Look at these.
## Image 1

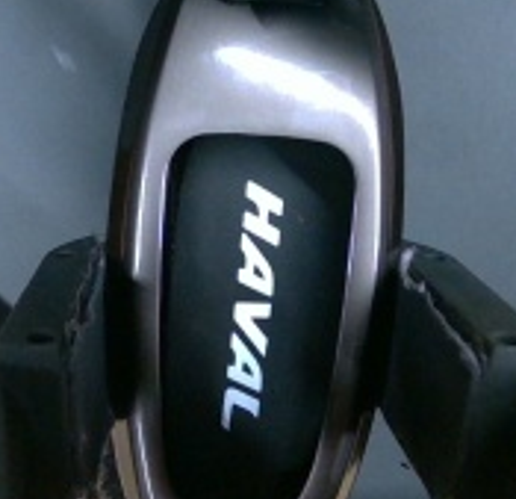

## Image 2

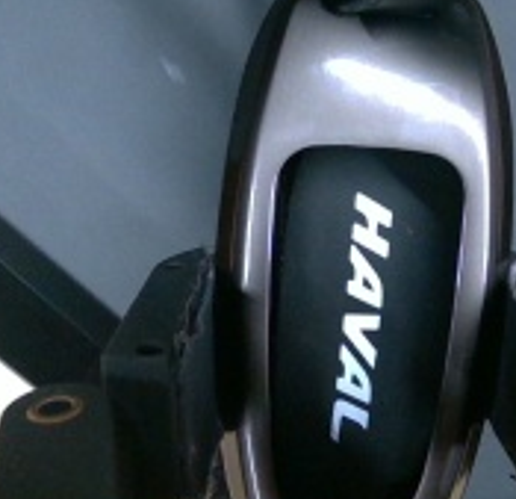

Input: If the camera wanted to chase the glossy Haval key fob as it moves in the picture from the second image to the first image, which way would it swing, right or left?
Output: left
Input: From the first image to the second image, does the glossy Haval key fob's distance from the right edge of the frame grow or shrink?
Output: shrink
